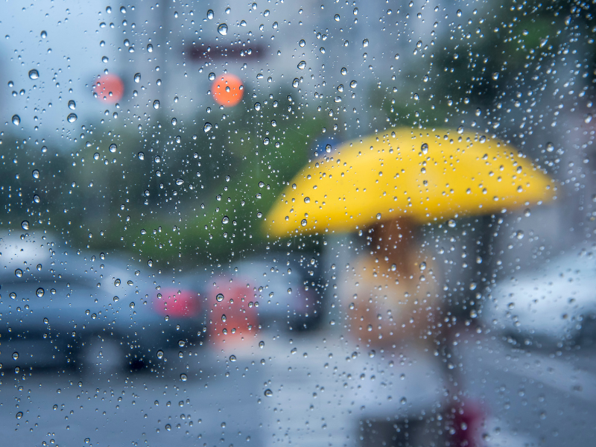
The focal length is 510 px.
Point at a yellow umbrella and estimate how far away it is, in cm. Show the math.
Position in the image: (407, 182)
Opposite edges: (278, 200), (539, 170)
Apparent size = sqrt((539 - 278)**2 + (200 - 170)**2) = 263 px
Physical size ~ 95.0 cm
Distance from the camera = focal length * physical size / apparent size = 510 * 95.0 / 263 = 184.2 cm
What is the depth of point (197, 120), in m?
1.888
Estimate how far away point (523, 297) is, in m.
1.761
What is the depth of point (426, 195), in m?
1.839
